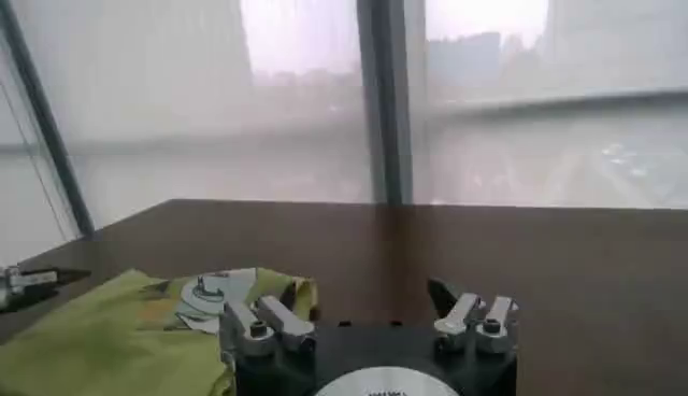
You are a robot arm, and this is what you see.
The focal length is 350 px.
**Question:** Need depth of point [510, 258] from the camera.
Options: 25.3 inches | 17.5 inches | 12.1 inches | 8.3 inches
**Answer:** 17.5 inches

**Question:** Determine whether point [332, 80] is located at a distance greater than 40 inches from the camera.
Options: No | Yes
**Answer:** No

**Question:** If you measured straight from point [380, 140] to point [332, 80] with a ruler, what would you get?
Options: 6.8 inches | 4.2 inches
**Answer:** 6.8 inches

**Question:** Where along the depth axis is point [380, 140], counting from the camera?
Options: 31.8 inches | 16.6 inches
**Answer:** 31.8 inches

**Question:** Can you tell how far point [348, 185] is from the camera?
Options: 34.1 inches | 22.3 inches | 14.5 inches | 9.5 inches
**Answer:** 34.1 inches

